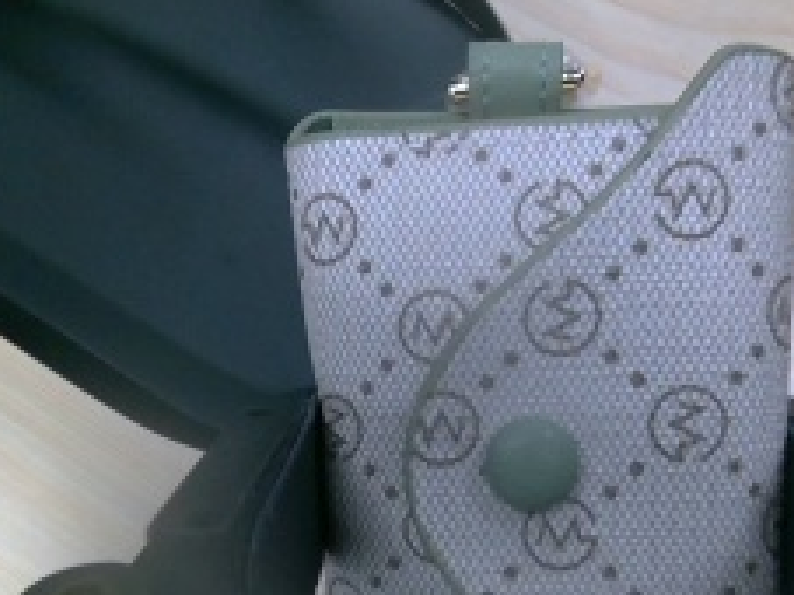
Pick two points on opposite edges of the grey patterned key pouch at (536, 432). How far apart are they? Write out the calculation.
Actual span ≈ 5.2 cm
Edge pixels: (327, 432), (781, 432)
Span in the image = 781 - 327 = 454 px
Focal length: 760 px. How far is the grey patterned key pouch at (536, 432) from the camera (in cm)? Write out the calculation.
Distance from the camera = focal length · actual span / span in the image = 760 · 5.2 / 454 = 8.7 cm
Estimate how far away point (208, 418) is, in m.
0.233
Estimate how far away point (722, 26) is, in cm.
21.5
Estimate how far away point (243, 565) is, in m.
0.069
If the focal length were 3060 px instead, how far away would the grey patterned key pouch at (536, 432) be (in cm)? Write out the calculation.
Distance from the camera = focal length · actual span / span in the image = 3060 · 5.2 / 454 = 35.0 cm
